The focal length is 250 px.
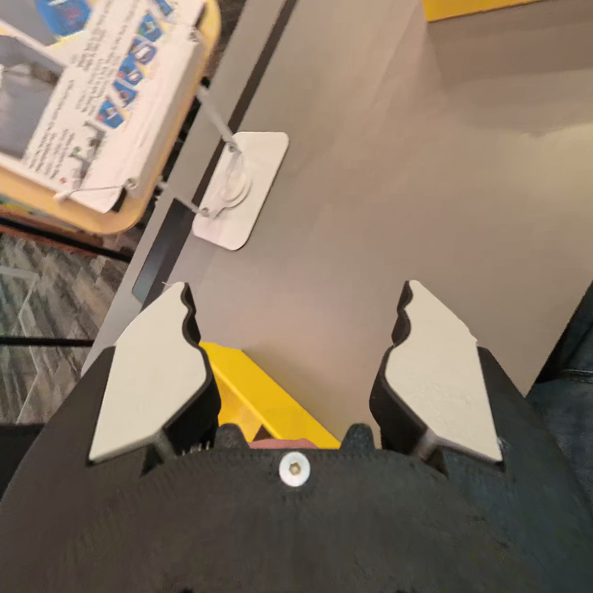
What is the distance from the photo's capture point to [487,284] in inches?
9.85

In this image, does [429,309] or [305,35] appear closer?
[429,309]

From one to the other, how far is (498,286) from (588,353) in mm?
100

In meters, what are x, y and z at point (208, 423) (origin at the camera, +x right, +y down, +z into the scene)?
(-0.026, 0.037, 0.073)

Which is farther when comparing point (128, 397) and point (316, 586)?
point (128, 397)

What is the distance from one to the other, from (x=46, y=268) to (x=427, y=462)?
434.9 cm

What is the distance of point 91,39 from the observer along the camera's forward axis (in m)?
0.290

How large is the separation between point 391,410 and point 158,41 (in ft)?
1.488

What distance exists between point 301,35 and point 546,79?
42.3cm

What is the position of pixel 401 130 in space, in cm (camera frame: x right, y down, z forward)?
(13.9, -22.1, 33.0)

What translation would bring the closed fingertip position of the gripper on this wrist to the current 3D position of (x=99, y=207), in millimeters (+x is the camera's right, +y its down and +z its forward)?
(-238, -97, 157)

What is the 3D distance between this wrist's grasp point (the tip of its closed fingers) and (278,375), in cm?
24.4

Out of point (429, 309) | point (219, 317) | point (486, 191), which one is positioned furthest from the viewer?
point (219, 317)

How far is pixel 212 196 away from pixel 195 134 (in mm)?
219

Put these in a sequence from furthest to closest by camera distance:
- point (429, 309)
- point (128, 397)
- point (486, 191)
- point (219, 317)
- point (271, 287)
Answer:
1. point (219, 317)
2. point (271, 287)
3. point (486, 191)
4. point (429, 309)
5. point (128, 397)

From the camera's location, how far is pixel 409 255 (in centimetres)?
29.4

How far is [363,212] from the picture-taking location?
0.335 meters

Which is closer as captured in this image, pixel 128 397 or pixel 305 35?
pixel 128 397

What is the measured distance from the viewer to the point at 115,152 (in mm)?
304

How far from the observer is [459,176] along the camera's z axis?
0.927 ft

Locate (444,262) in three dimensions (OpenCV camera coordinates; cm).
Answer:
(16.3, -3.7, 27.4)

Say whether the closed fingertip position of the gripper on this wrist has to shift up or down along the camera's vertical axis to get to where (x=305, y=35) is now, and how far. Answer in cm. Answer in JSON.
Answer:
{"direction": "up", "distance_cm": 47.6}

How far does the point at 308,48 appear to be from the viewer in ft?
1.484

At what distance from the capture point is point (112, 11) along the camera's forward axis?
29.1cm

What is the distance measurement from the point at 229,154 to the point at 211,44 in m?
0.191

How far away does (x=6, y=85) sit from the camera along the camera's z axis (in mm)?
279

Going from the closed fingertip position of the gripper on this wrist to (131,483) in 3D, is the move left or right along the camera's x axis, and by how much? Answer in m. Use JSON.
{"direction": "left", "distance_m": 0.033}
